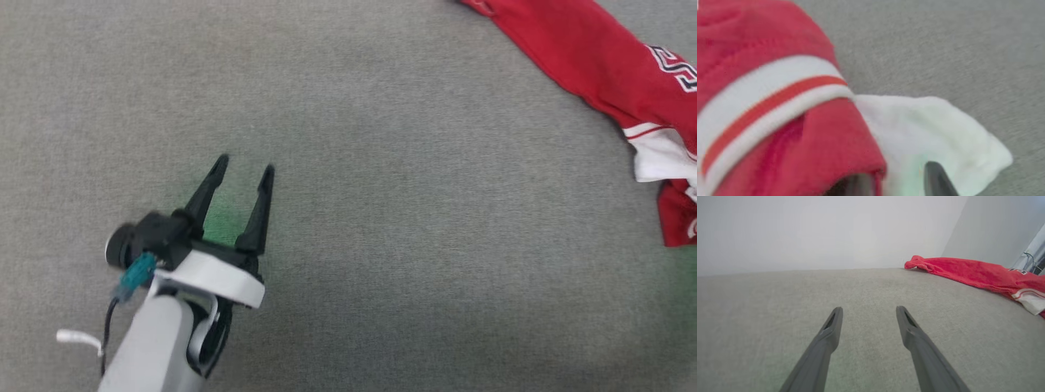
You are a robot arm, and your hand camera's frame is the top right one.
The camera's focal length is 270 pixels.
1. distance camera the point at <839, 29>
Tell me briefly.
Seen from the camera, the point at <839, 29> lies at a depth of 212 millimetres.
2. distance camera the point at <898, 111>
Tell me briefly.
Seen from the camera, the point at <898, 111> lies at a depth of 144 millimetres.
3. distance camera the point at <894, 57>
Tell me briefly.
Seen from the camera, the point at <894, 57> lies at a depth of 192 millimetres.
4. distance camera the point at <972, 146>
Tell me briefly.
Seen from the camera, the point at <972, 146> lies at a depth of 136 millimetres.
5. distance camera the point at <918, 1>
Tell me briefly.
Seen from the camera, the point at <918, 1> lies at a depth of 225 millimetres.
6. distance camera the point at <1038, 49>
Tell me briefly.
Seen from the camera, the point at <1038, 49> lies at a depth of 191 millimetres.
